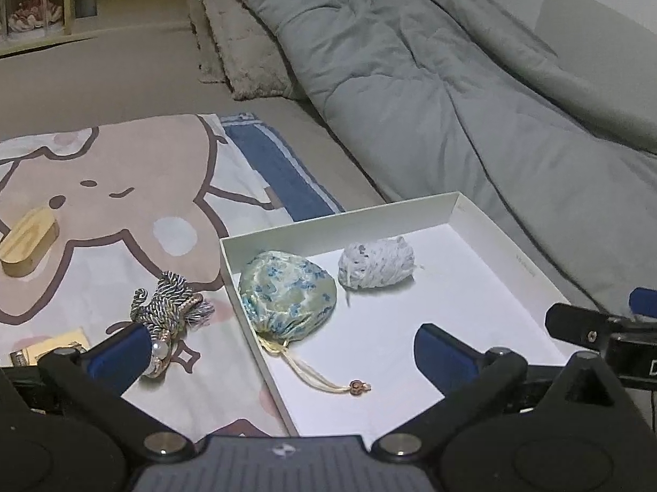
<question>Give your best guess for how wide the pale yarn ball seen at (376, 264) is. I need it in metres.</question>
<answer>Roughly 0.047 metres.</answer>
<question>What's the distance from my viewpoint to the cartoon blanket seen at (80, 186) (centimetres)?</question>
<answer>It's about 46.8 centimetres away.</answer>
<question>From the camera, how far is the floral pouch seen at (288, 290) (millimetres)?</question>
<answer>355 millimetres.</answer>
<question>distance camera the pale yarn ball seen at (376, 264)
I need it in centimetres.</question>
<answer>It's about 37.9 centimetres away.</answer>
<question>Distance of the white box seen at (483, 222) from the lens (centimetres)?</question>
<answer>The white box seen at (483, 222) sits about 44.6 centimetres away.</answer>
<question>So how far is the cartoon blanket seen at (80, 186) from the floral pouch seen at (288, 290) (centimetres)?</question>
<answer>About 31.1 centimetres apart.</answer>
